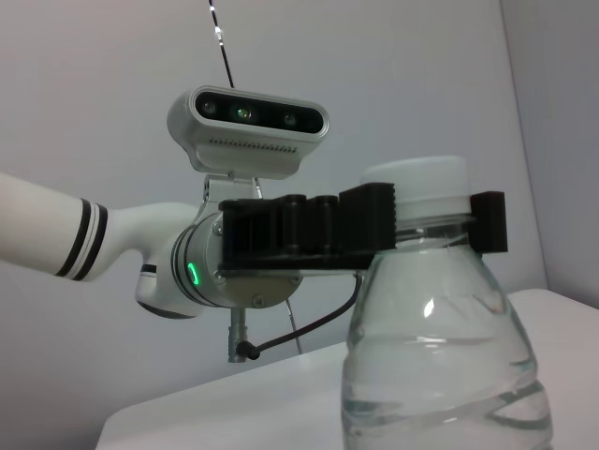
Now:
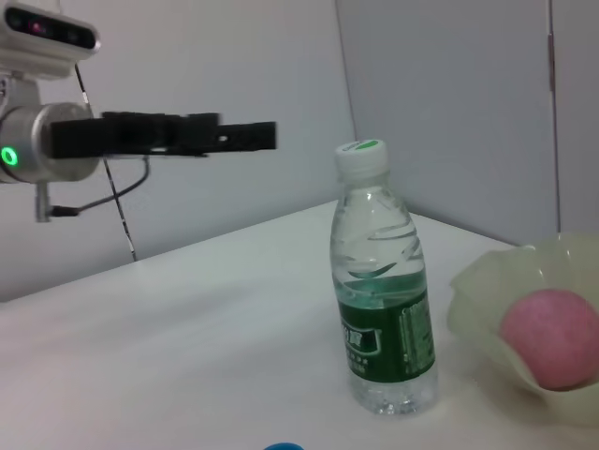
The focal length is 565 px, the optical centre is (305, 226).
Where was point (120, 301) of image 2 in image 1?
[287, 403]
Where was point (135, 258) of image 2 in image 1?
[300, 349]
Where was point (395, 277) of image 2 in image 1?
out of view
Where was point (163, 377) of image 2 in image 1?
out of view
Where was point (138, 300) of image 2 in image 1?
[305, 404]
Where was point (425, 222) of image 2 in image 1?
out of view
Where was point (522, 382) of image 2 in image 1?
out of view
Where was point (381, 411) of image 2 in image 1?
out of view
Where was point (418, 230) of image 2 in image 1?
out of view
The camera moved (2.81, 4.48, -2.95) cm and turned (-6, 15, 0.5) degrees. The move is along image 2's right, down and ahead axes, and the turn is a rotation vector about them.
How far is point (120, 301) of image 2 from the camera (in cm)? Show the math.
Match in image 1: (287, 403)
Lens distortion: small
Corrected for the turn = (287, 403) rotated by (6, -15, -0.5) degrees = (138, 346)
Shift in y = 346 - 301 = 45 px
Pixels from centre = 346 - 226 = 120 px
Depth = (focal length · move down - pixels from centre · move ahead) / shift = (565 · 4.48 - 120 · (-2.95)) / 45 = (2531.2 - (-354)) / 45 = 2885.2 / 45 = 64.1 cm
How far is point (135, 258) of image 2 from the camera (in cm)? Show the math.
Match in image 1: (300, 349)
Lens distortion: small
Corrected for the turn = (300, 349) rotated by (6, -15, -0.5) degrees = (150, 292)
Shift in y = 292 - 258 = 34 px
Pixels from centre = 292 - 226 = 66 px
Depth = (focal length · move down - pixels from centre · move ahead) / shift = (565 · 4.48 - 66 · (-2.95)) / 34 = (2531.2 - (-194.7)) / 34 = 2725.9 / 34 = 80.2 cm
